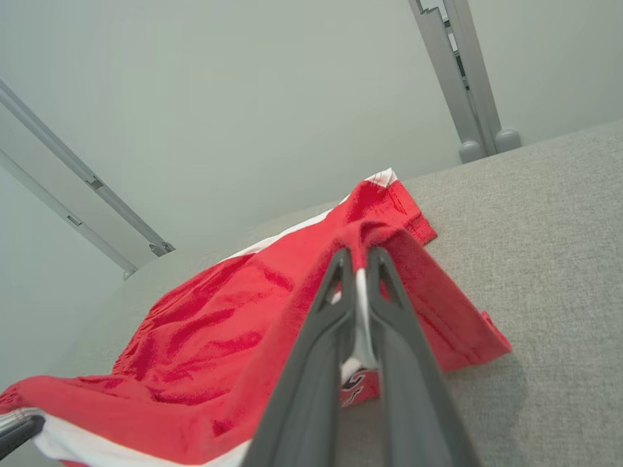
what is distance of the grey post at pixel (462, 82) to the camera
In this image, the depth of the grey post at pixel (462, 82) is roughly 21.2 in.

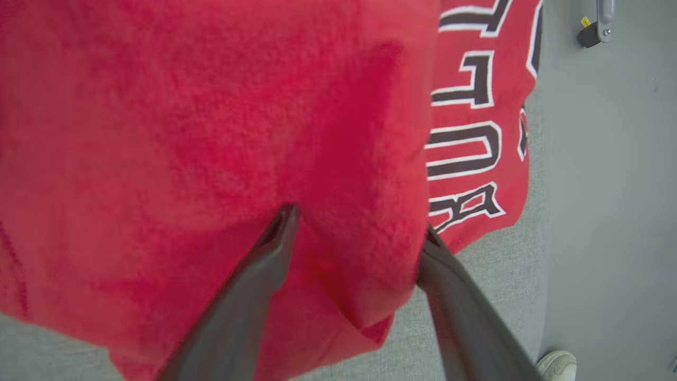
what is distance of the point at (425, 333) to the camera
In this image, the depth of the point at (425, 333) is roughly 5.6 in.

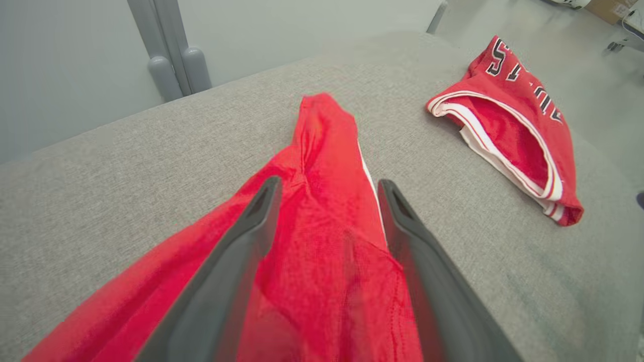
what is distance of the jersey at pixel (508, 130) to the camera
In this image, the depth of the jersey at pixel (508, 130) is roughly 10.4 in.

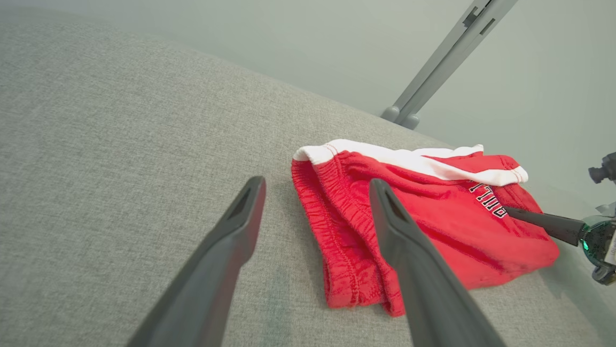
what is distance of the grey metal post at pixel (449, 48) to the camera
In this image, the depth of the grey metal post at pixel (449, 48) is roughly 21.1 in.

